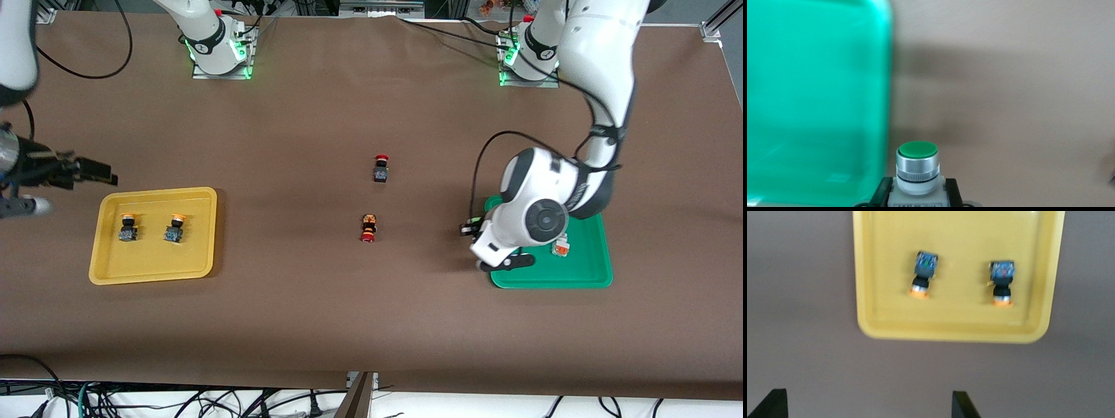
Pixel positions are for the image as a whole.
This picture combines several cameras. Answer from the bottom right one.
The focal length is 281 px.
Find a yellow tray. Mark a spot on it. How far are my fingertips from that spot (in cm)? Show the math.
Where the fingertips would meet: at (872, 397), depth ≈ 16.4 cm
Yellow tray: at (958, 332), depth ≈ 50.4 cm
Forward = object depth − fingertip depth = 50.4 − 16.4 = 34.0 cm
Right of the fingertips ≈ 13.2 cm
Down from the fingertips ≈ 0.8 cm
Total distance = √(forward² + right² + down²) = √(34.0² + 13.2² + 0.8²) = 36.5 cm
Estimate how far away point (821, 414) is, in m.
0.60
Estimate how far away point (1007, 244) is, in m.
0.48
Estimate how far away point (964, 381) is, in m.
0.55
